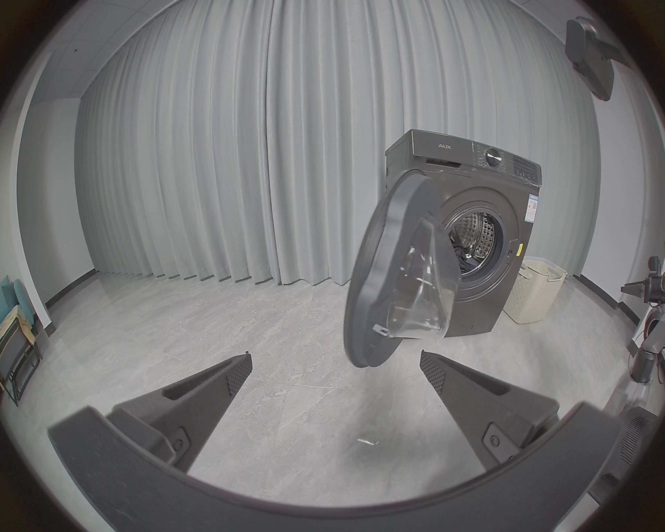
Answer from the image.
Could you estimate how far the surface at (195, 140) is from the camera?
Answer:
I'd estimate 0.838 m.
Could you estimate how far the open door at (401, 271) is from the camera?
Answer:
I'd estimate 0.270 m.
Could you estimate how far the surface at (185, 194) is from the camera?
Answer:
I'd estimate 1.026 m.
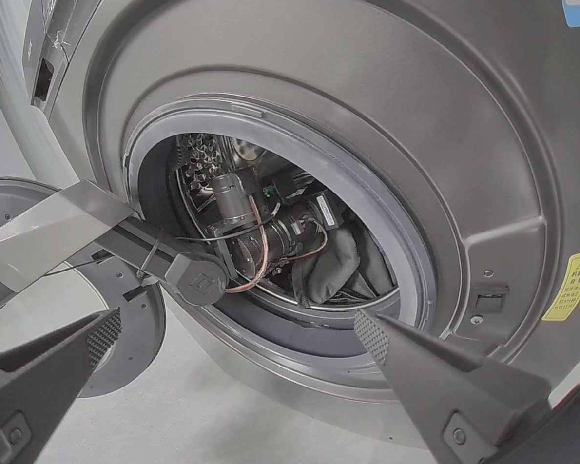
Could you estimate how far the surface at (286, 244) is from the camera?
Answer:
I'd estimate 0.278 m.
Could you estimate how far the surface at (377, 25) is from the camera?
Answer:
I'd estimate 0.075 m.
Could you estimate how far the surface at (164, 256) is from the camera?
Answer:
I'd estimate 0.229 m.
